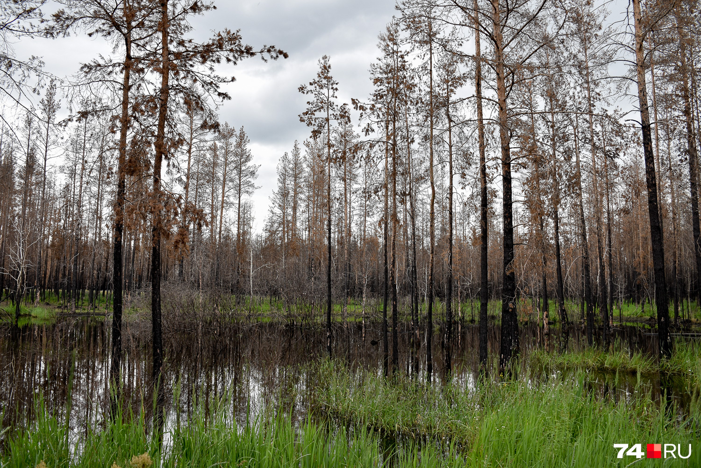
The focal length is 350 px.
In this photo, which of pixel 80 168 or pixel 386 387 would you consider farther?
pixel 80 168

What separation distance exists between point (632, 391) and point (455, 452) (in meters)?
7.06

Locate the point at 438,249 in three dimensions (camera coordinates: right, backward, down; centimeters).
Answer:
(948, -3834, 167)

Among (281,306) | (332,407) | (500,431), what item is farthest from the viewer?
(281,306)

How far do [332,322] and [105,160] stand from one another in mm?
14749

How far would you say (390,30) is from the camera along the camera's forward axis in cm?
1591

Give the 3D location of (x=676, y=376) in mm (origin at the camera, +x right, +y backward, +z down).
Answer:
(9243, -10039, 4023)

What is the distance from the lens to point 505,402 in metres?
5.59

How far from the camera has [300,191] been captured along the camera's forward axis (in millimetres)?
34625

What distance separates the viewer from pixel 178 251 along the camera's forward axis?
8.80 metres

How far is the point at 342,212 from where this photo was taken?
37.1m

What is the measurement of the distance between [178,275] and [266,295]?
33.1ft

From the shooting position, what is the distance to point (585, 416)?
4.75 metres

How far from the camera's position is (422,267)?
39625 millimetres

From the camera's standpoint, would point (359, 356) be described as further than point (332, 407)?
Yes

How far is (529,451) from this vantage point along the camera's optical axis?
3.76 meters

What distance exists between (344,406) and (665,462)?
227 inches

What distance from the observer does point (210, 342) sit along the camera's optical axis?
1708 centimetres

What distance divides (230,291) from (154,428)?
21283 mm

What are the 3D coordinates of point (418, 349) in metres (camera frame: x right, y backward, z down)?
(3.32, -17.19, 5.60)

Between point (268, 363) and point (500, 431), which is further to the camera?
point (268, 363)

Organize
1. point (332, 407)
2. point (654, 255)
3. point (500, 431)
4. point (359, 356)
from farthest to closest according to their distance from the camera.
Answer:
1. point (359, 356)
2. point (654, 255)
3. point (332, 407)
4. point (500, 431)

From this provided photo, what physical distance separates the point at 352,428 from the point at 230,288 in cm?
1937
